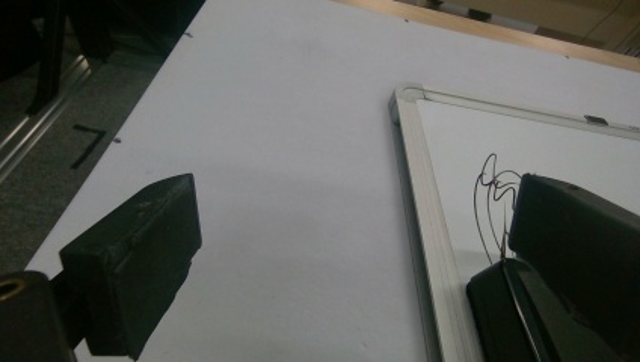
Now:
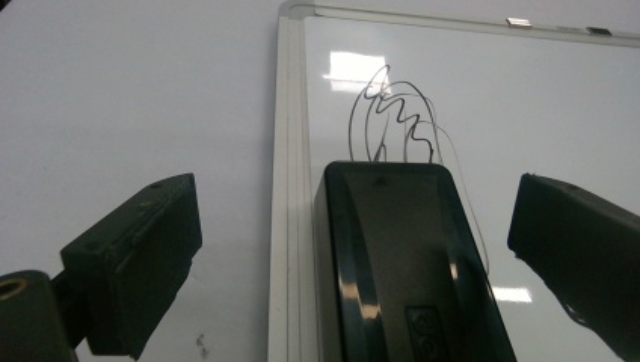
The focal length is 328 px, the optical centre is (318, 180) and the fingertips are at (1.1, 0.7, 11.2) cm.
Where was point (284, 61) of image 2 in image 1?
[410, 143]
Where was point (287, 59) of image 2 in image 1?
[412, 141]
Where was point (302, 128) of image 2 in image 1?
[439, 212]
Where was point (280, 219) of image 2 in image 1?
[439, 296]
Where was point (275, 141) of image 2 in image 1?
[420, 222]
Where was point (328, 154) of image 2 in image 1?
[463, 238]
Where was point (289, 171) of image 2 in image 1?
[437, 252]
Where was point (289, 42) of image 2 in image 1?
[410, 125]
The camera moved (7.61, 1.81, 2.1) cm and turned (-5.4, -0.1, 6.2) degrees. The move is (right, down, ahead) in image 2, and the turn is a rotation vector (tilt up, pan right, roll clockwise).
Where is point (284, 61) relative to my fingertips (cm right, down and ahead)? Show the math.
Match in image 1: (410, 143)
Lens distortion: small
With the camera's turn undone = (410, 143) rotated by (5.4, 0.1, -6.2) degrees = (406, 101)
Shift in x = 406 - 284 = 122 px
Pixels from centre = 406 - 318 = 88 px
Depth = (focal length * move right - pixels from centre * move ahead) / shift = (328 * 7.61 - 88 * 2.1) / 122 = (2496.08 - 184.8) / 122 = 2311.28 / 122 = 18.9 cm
Right of the camera = (x - centre x) * depth / focal length = (284 - 318) * 18.9 / 328 = -2.0 cm
Down from the camera = (y - centre y) * depth / focal length = (61 - 180) * 18.9 / 328 = -6.9 cm
Offset = (right, down, depth) - fingertips = (-2.0, -6.9, 18.9) - (1.1, 0.7, 11.2) = (-3.1, -7.6, 7.7) cm
If I closed now, would that point be between the fingertips? no
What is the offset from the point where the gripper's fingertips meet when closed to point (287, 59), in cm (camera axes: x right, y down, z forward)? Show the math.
Match in image 1: (412, 141)
Lens distortion: small
With the camera's turn undone = (412, 141) rotated by (5.4, 0.1, -6.2) degrees = (408, 99)
Shift in x = 408 - 287 = 121 px
Pixels from centre = 408 - 318 = 90 px
Depth = (focal length * move right - pixels from centre * move ahead) / shift = (328 * 7.61 - 90 * 2.1) / 121 = (2496.08 - 189) / 121 = 2307.08 / 121 = 19.1 cm
Right of the camera = (x - centre x) * depth / focal length = (287 - 318) * 19.1 / 328 = -1.8 cm
Down from the camera = (y - centre y) * depth / focal length = (59 - 180) * 19.1 / 328 = -7.0 cm
Offset = (right, down, depth) - fingertips = (-1.8, -7.0, 19.1) - (1.1, 0.7, 11.2) = (-2.9, -7.7, 7.9) cm
If I closed now, would that point be between the fingertips? no
